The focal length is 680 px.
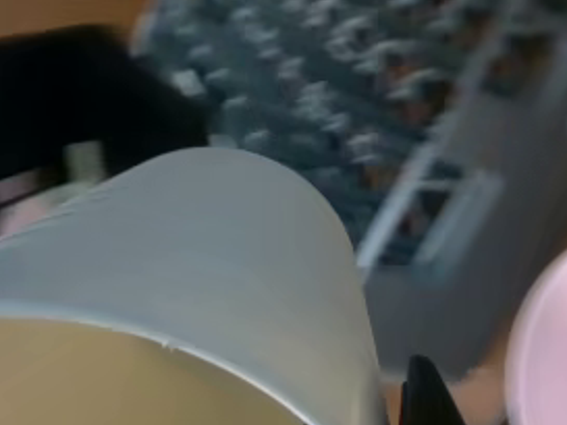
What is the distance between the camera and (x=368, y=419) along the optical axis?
0.075 metres

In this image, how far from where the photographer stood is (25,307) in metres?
0.070

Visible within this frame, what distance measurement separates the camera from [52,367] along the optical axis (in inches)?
5.02

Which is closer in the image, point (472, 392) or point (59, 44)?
point (59, 44)

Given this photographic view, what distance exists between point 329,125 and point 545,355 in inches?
11.43

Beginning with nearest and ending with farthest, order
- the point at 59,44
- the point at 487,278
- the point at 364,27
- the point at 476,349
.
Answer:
the point at 59,44
the point at 487,278
the point at 476,349
the point at 364,27

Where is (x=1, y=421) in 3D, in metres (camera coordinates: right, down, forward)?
(-0.046, 0.035, 0.121)

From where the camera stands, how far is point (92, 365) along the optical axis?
13.2 centimetres

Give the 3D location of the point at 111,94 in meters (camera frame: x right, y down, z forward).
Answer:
(-0.061, -0.043, 0.250)

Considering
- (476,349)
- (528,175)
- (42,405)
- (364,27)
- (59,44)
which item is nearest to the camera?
(42,405)

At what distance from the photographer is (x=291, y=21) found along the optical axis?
22.92 inches

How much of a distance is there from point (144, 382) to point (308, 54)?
456 mm

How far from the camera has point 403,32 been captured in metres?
0.464

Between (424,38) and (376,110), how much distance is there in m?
0.062

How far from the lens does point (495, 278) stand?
328 millimetres

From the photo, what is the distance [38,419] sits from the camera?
125mm

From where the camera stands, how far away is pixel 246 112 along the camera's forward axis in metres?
0.592

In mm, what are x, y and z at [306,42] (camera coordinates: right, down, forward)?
(20, -144, 563)

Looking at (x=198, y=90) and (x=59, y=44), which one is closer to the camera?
(x=59, y=44)

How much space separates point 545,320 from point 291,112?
338mm

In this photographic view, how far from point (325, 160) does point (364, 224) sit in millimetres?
78

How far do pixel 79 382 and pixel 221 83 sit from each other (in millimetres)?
507

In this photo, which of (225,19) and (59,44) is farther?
(225,19)
